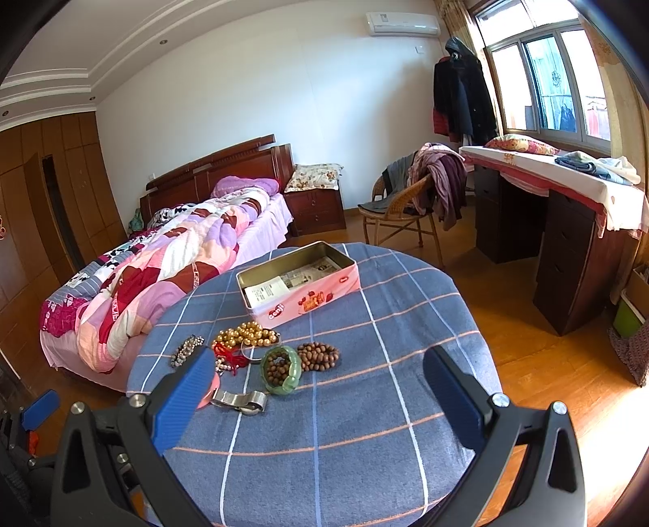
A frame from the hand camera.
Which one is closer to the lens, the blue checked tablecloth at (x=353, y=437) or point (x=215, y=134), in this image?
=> the blue checked tablecloth at (x=353, y=437)
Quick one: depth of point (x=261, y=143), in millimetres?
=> ~2212 millimetres
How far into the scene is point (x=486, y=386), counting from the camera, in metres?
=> ~0.197 metres
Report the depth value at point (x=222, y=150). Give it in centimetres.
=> ~226.5 centimetres
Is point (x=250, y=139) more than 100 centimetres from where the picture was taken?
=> yes
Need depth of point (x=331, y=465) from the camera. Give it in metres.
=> ~0.173 metres
